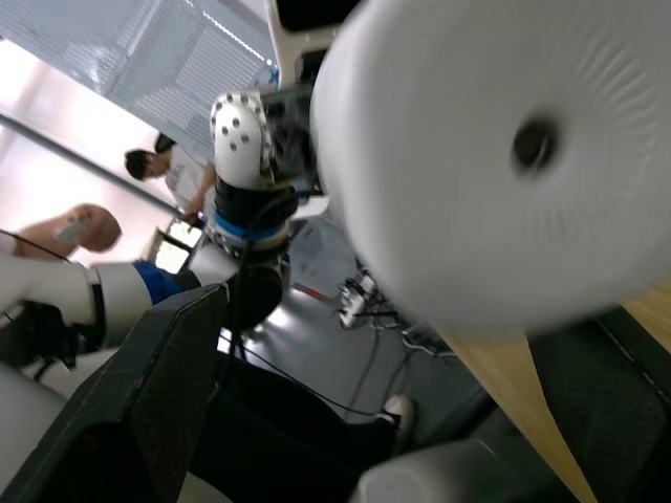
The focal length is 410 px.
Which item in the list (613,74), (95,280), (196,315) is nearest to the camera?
(613,74)

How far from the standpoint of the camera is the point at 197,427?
0.082 meters

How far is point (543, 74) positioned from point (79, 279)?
1.081ft

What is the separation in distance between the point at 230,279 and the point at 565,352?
1.031ft

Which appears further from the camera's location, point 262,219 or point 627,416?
point 262,219

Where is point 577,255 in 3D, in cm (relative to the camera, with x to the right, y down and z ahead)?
(4.1, 0.1, 6.9)

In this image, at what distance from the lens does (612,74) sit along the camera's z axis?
61 mm

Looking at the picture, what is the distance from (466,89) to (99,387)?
0.072m

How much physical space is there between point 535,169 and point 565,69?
0.015 meters

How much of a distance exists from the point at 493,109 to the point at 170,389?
0.069 m

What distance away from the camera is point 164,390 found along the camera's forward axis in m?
0.068

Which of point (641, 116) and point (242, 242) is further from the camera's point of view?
point (242, 242)

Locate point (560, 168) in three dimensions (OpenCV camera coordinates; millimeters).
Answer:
(36, -13, 66)

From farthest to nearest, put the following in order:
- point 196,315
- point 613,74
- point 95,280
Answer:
1. point 95,280
2. point 196,315
3. point 613,74

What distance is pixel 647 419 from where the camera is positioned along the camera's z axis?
0.061 m

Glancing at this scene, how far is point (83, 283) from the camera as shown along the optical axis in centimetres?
30.1

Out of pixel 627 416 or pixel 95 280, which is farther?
pixel 95 280

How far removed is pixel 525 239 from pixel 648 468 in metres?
0.039

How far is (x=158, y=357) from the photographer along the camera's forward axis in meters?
0.067

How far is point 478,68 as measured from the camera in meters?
0.061

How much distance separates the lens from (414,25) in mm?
61

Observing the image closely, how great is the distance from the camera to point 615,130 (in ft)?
0.208

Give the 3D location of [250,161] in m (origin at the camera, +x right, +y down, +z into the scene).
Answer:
(-0.059, -0.060, 0.281)
